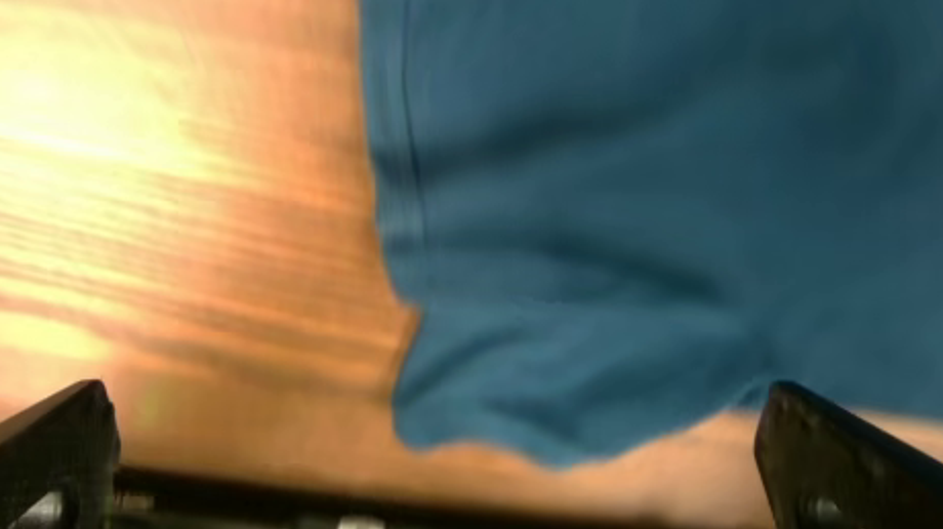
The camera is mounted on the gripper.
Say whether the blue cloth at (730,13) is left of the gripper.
no
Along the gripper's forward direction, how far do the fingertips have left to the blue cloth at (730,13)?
0.172 metres
